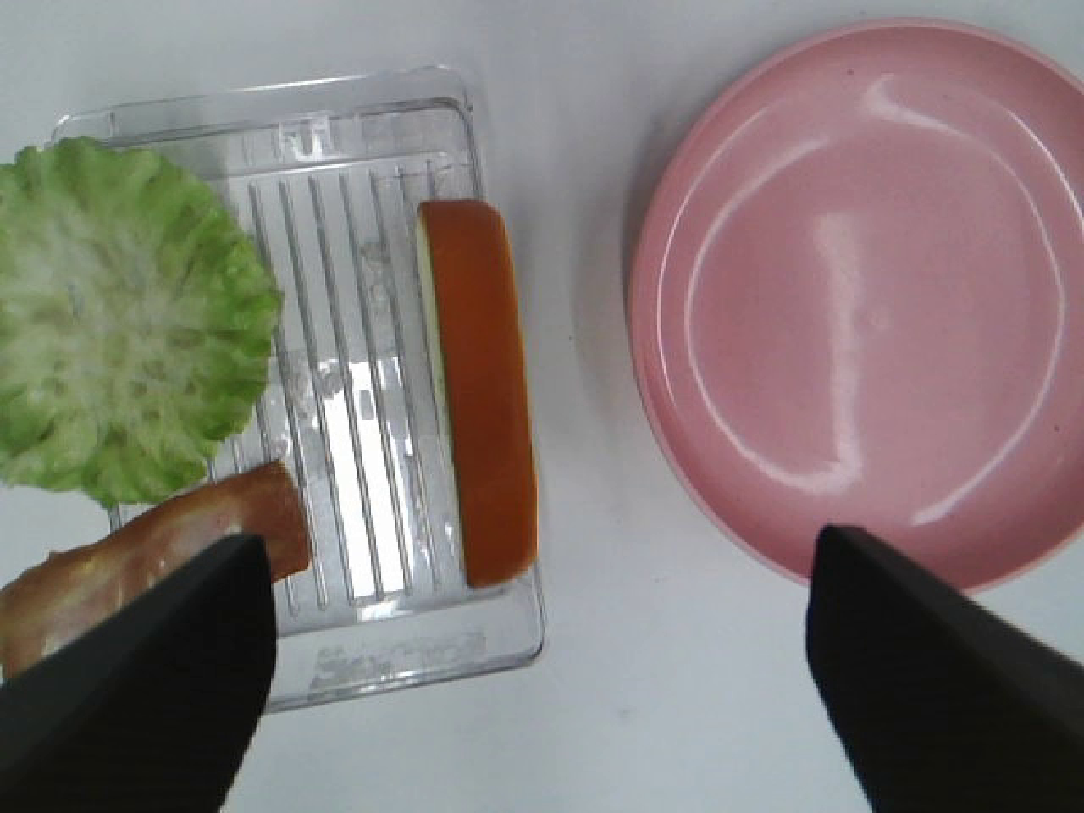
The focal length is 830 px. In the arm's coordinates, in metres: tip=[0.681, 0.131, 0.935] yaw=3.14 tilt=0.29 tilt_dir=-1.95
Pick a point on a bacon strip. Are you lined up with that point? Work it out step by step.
Bacon strip: at (77, 588)
Going straight down, the gripper lands at: (500, 480)
Gap right in the image ≈ -0.116 m
Gap up in the image ≈ -0.045 m
Image right, in the arm's axes = (cos(yaw), sin(yaw)) = (cos(3.14), sin(3.14)) = (-1.000, 0.002)
Image up, in the arm's axes = (-sin(yaw), cos(yaw)) = (-0.002, -1.000)
Move = gap right · image right + gap up · image up = -0.116 · (-1.000, 0.002) + (-0.045) · (-0.002, -1.000) = (0.116, 0.045) m
New position = tip + move = (0.681, 0.131) + (0.116, 0.045) = (0.797, 0.176) m
Distance to move = √(0.116² + 0.045²) = 0.124 m
Lined up (within 0.02 m)? 0.124 ≥ 0.02, so no
